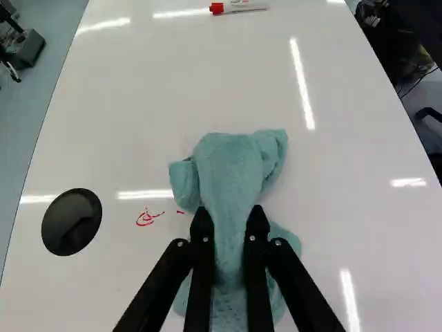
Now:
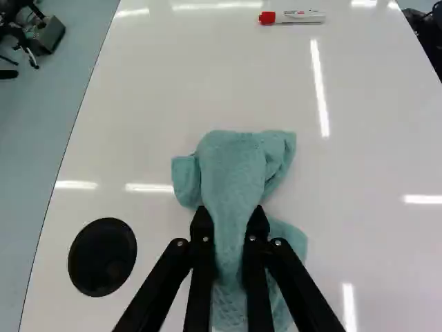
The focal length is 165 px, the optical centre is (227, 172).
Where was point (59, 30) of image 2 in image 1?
[38, 42]
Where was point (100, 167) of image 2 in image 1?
[69, 147]
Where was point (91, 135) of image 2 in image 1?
[60, 121]
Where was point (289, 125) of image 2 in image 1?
[235, 97]
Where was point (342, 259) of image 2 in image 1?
[281, 201]
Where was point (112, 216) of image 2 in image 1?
[80, 187]
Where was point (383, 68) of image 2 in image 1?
[320, 43]
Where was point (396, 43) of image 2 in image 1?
[332, 20]
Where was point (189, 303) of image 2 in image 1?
on the gripper
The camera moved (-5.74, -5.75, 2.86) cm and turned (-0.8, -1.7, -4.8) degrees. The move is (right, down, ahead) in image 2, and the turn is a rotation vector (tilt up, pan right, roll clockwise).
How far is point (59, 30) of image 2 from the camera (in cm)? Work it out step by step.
In image 1: (38, 42)
Lens distortion: too large to triangulate
Depth ≈ 150.0 cm
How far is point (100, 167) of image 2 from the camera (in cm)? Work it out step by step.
In image 1: (69, 147)
Lens distortion: small
Without the rotation = (69, 147) rotated by (0.8, 1.7, 4.8) degrees = (80, 133)
Disparity in y = 133 - 167 = -34 px
Pixels from centre = 133 - 172 = -39 px
Depth = (focal length × move down - pixels from centre × move ahead) / disparity = (165 × (-5.75) - (-39) × 2.86) / (-34) = (-948.75 - (-111.54)) / (-34) = -837.21 / (-34) = 24.6 cm
